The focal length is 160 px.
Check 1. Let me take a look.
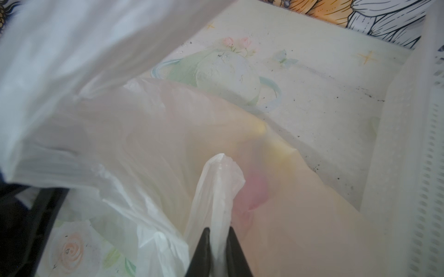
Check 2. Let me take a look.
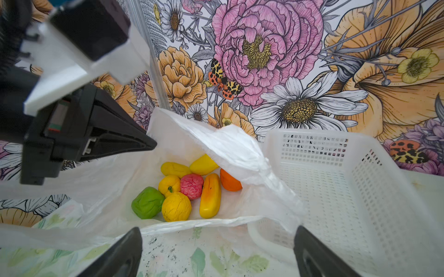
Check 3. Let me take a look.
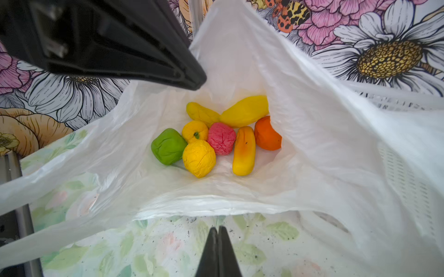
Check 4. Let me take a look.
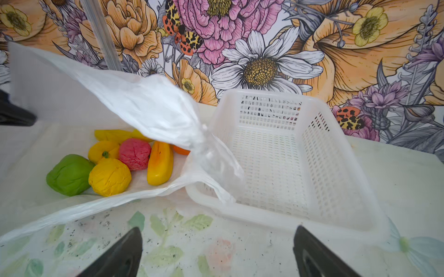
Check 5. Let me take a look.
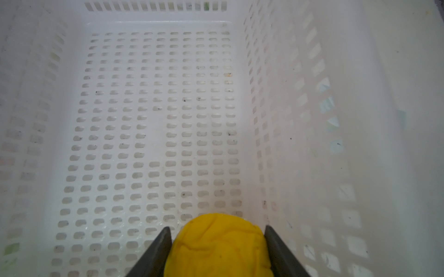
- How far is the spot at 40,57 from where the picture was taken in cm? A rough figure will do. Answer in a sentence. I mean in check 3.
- The camera depth at the spot at 40,57 is 7 cm.
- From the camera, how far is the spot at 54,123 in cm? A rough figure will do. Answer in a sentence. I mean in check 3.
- Along the camera's viewing axis, the spot at 54,123 is 48 cm out.
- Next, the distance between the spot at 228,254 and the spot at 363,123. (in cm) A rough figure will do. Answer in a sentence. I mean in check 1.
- As the crow flies, the spot at 228,254 to the spot at 363,123 is 30 cm.
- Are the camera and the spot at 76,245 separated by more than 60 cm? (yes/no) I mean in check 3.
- no
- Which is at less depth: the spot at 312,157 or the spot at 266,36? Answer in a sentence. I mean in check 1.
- Of the spot at 312,157 and the spot at 266,36, nearest the camera position is the spot at 312,157.
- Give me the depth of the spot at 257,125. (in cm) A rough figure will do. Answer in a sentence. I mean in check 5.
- As far as I can tell, the spot at 257,125 is 15 cm from the camera.
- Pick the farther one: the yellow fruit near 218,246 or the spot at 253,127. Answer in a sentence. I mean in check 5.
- Looking at the yellow fruit near 218,246 and the spot at 253,127, the one further back is the spot at 253,127.
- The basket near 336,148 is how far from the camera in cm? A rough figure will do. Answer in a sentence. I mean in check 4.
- The range from the camera to the basket near 336,148 is 29 cm.
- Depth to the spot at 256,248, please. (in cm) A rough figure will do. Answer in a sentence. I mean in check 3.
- The z-distance from the camera to the spot at 256,248 is 25 cm.
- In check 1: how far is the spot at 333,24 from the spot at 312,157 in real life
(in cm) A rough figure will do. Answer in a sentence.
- The 3D distance between the spot at 312,157 and the spot at 333,24 comes to 32 cm.
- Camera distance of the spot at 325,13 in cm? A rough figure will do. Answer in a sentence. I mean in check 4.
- From the lens, the spot at 325,13 is about 36 cm away.
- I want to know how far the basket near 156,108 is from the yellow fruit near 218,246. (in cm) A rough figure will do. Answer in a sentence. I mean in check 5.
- A straight line from the basket near 156,108 to the yellow fruit near 218,246 would be 14 cm long.
